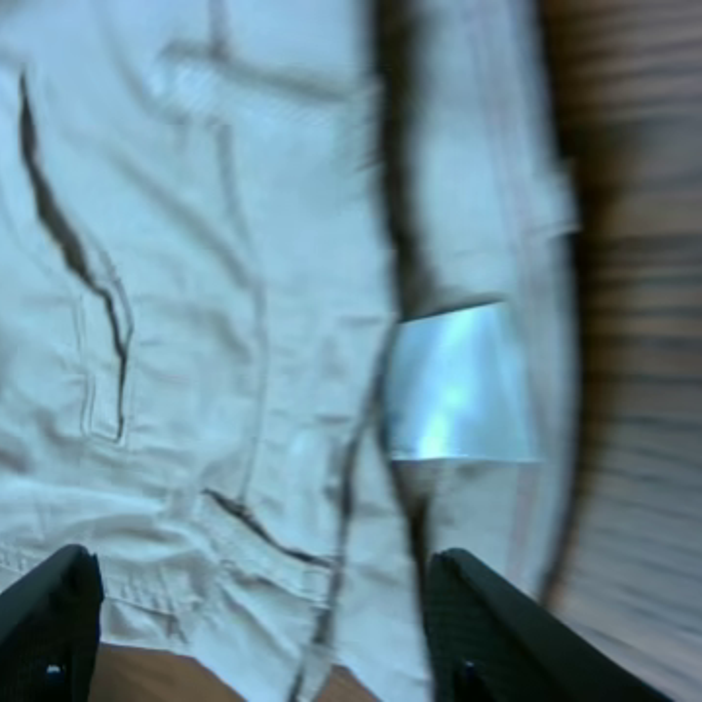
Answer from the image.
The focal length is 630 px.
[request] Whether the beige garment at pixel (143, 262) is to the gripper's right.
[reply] no
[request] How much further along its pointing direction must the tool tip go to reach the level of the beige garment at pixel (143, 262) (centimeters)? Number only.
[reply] 10.3
